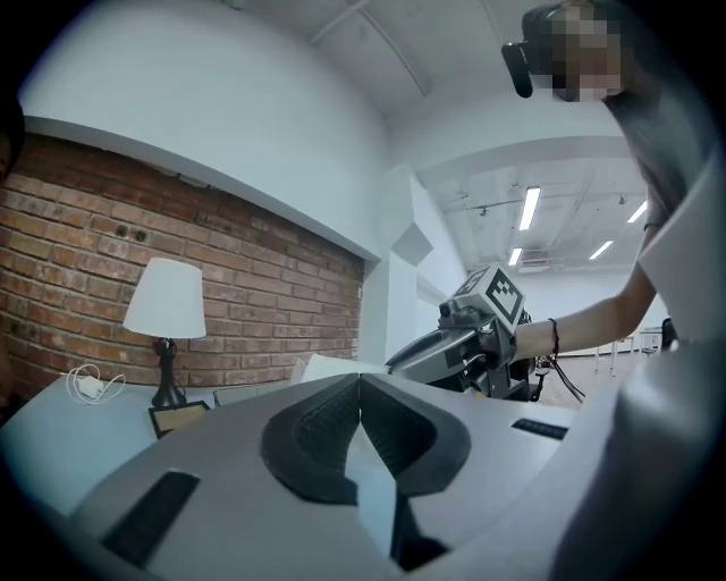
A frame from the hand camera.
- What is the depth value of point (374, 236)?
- Its depth is about 1006 mm.
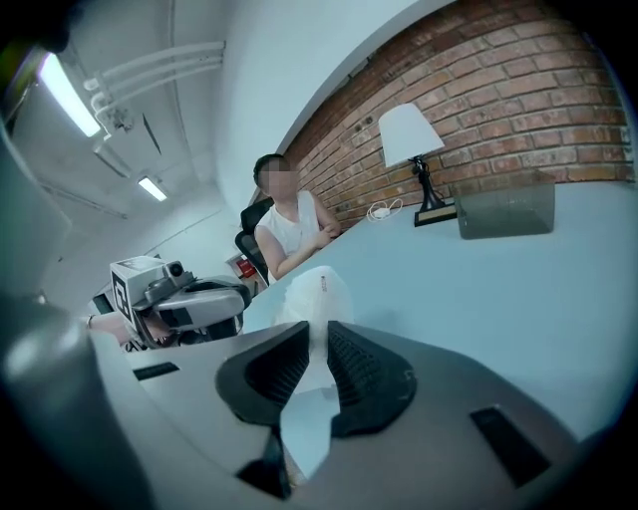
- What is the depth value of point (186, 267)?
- Its depth is about 3378 mm.
